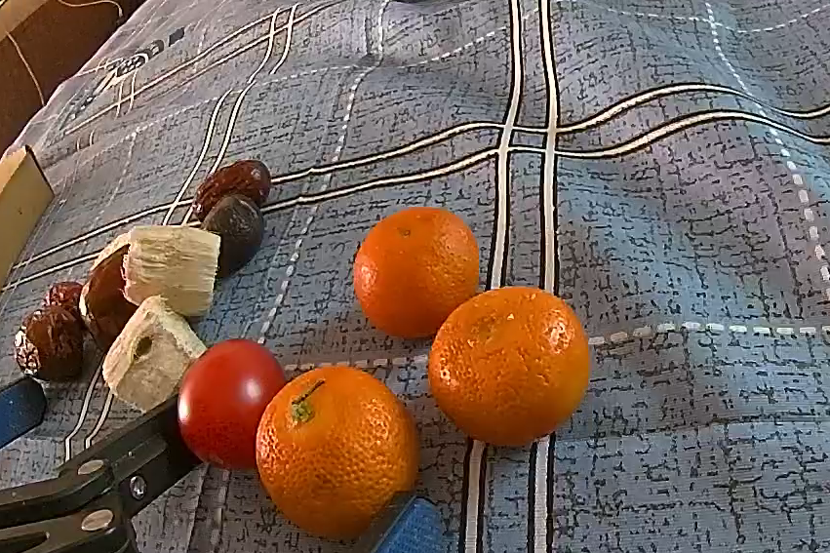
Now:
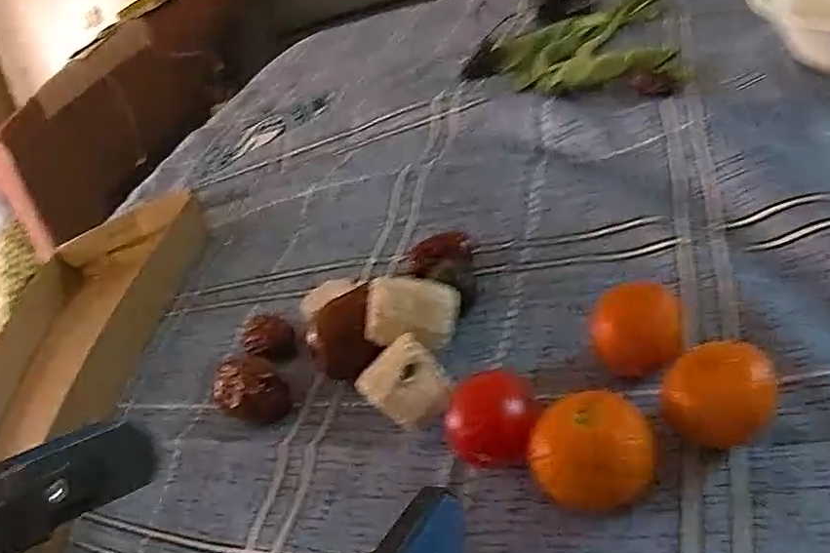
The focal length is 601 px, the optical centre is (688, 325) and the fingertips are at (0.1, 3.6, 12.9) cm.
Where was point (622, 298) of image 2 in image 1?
[391, 232]
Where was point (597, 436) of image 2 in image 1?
[320, 437]
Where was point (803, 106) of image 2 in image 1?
out of view
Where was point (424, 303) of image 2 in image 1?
[180, 257]
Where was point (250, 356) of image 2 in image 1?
[38, 331]
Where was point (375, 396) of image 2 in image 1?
[112, 381]
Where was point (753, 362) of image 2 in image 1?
[548, 318]
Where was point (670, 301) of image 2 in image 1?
[457, 234]
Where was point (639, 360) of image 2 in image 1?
[408, 316]
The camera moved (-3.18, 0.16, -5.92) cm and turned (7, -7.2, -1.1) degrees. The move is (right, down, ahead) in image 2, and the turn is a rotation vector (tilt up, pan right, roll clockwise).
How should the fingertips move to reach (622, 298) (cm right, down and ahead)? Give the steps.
Same point in image 1: (391, 232)
Lens distortion: too large to triangulate
Estimated depth ≈ 19.8 cm
Right of the camera = (x − centre x) × depth ÷ focal length = (622 − 688) × 19.8 ÷ 601 = -2.2 cm
Down from the camera = (y − centre y) × depth ÷ focal length = (298 − 325) × 19.8 ÷ 601 = -0.9 cm
Offset = (right, down, depth) − fingertips = (-2.2, -0.9, 19.8) − (0.1, 3.6, 12.9) = (-2.3, -4.5, 6.9) cm
If I closed now, would that point be between the fingertips? no
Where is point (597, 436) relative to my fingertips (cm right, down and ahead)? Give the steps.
Same point in image 1: (320, 437)
Lens distortion: too large to triangulate
Estimated depth ≈ 15.8 cm
Right of the camera = (x − centre x) × depth ÷ focal length = (597 − 688) × 15.8 ÷ 601 = -2.4 cm
Down from the camera = (y − centre y) × depth ÷ focal length = (436 − 325) × 15.8 ÷ 601 = 2.9 cm
Offset = (right, down, depth) − fingertips = (-2.4, 2.9, 15.8) − (0.1, 3.6, 12.9) = (-2.5, -0.7, 2.9) cm
If I closed now, would that point be between the fingertips? no
